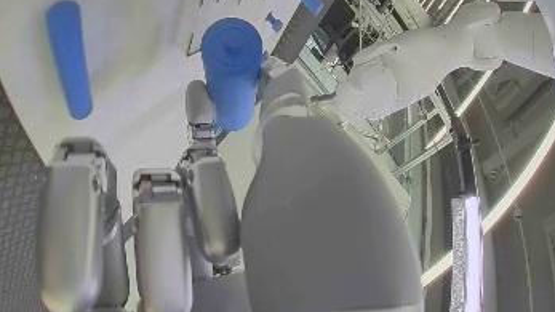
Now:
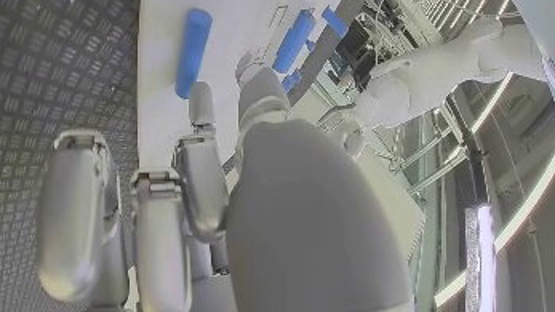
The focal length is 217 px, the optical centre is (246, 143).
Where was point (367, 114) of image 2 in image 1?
[348, 107]
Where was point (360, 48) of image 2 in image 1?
[346, 26]
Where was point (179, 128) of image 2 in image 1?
[108, 141]
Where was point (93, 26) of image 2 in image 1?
out of view
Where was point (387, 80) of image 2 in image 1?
[372, 68]
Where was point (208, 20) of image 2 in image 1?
[80, 18]
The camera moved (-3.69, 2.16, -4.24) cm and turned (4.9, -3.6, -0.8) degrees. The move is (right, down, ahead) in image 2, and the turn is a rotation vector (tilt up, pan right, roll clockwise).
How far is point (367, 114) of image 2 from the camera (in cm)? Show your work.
Same point in image 1: (348, 107)
Lens distortion: too large to triangulate
Estimated depth ~ 41.1 cm
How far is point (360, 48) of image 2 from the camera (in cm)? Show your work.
Same point in image 1: (346, 26)
Lens distortion: too large to triangulate
Estimated depth ~ 153.0 cm
